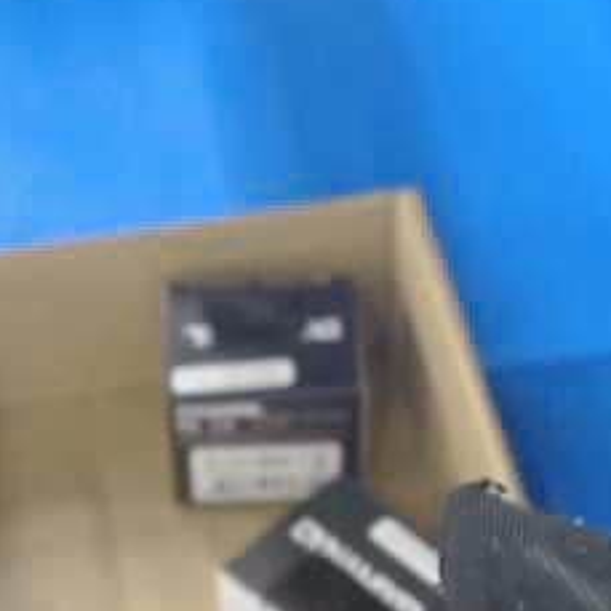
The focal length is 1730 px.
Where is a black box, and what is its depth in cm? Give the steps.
Pixel: (262, 358)
Opposite edges: (262, 283), (269, 499)
Size in pixels = sqrt((269 - 262)^2 + (499 - 283)^2) = 216 px
Real size ≈ 6.7 cm
Depth = focal length * real size / size in pixels = 1730 * 6.7 / 216 = 53.7 cm
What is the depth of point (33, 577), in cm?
53.8
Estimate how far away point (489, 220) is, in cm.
61.2
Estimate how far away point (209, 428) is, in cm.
51.6
